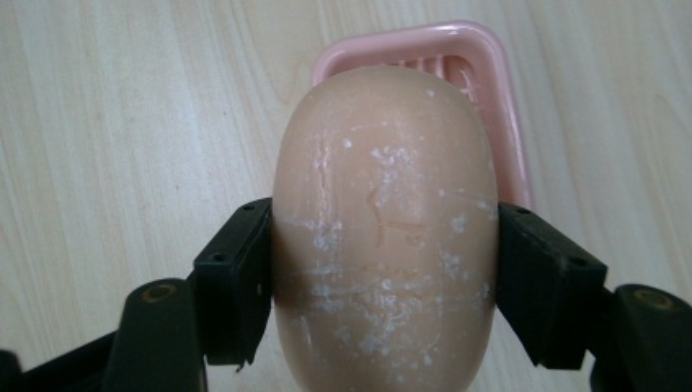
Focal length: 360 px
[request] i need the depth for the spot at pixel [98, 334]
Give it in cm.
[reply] The camera is 18.2 cm from the spot at pixel [98, 334].
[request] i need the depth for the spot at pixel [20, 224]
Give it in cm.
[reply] The camera is 18.6 cm from the spot at pixel [20, 224].
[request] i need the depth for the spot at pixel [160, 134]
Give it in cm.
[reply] The camera is 18.6 cm from the spot at pixel [160, 134].
